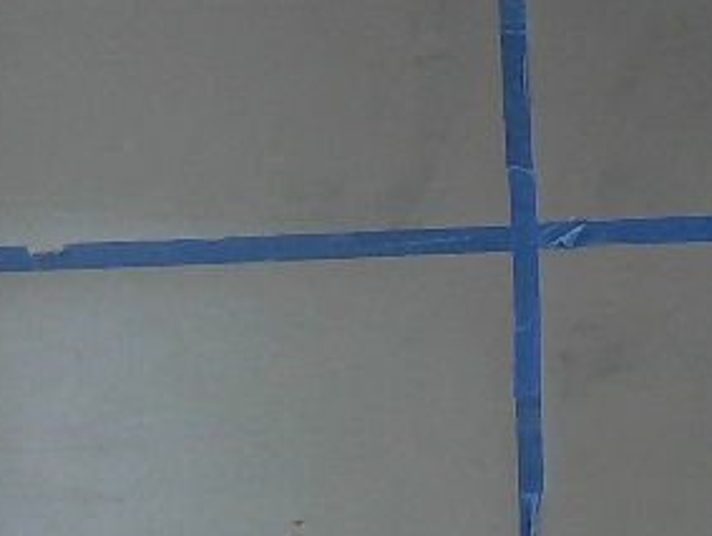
Find the distance between point <114, 481> and the camera. Roughly is fine.
Answer: 477 mm.
how far away is point <511, 79> from the camera in this shot
Roughly is fine.
Answer: 447 mm.
Please tell me the depth of point <242, 439> as seen from the camera. Roughly is fine.
Answer: 470 mm.
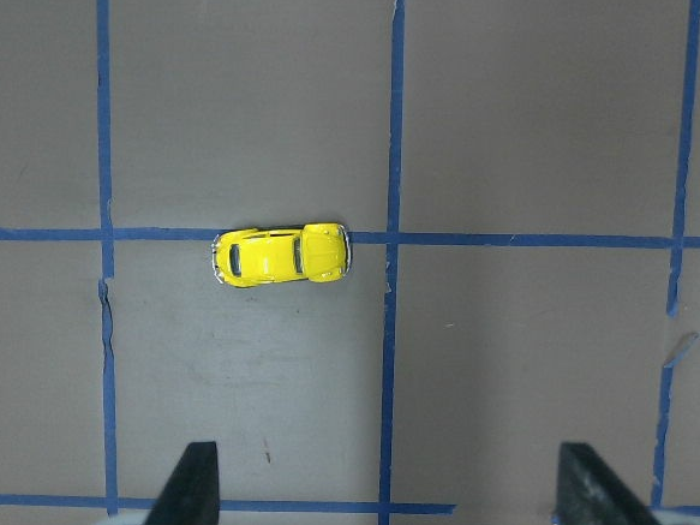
Find the distance between point <172, 411> and the camera. Roughly is fine.
Answer: 486 mm.
how far away is point <462, 445> from the camera in this shot
Roughly is fine.
Answer: 493 mm.
Please tell me the depth of point <354, 166> as seen from the camera. Roughly is fine.
Answer: 466 mm.
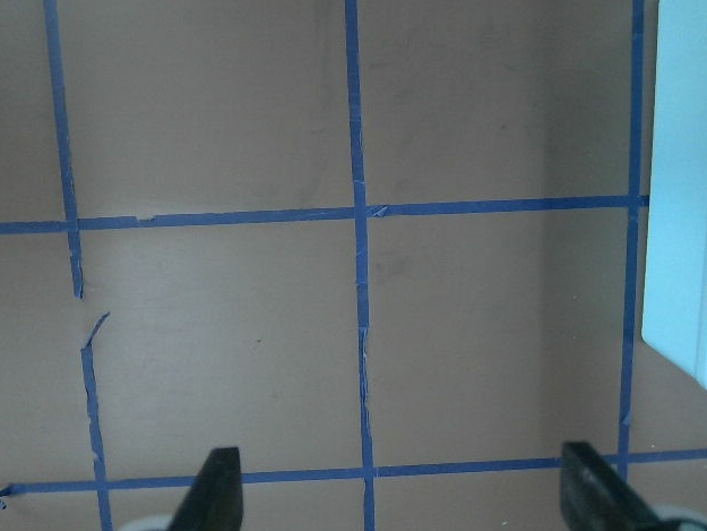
Find the distance between point <657, 319> and the camera. Roughly is fine.
Answer: 445 mm.
how far away is point <415, 196> from the camera in this shot
Roughly is fine.
Answer: 452 mm.
Please tell me the depth of point <407, 265> as seen from the camera. Roughly is fine.
Answer: 461 mm.
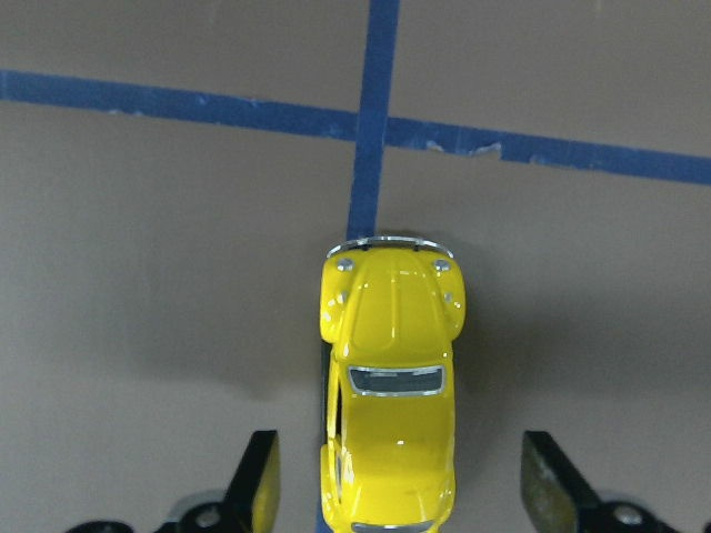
Find the distance between point <284, 118> and the camera. Roughly is fine.
Answer: 177 mm.
how far away is point <524, 122> from the camera in this shot
Roughly is fine.
Answer: 182 mm.
Please tell me the depth of point <51, 452> as seen from the camera. Roughly is fine.
Answer: 188 mm.
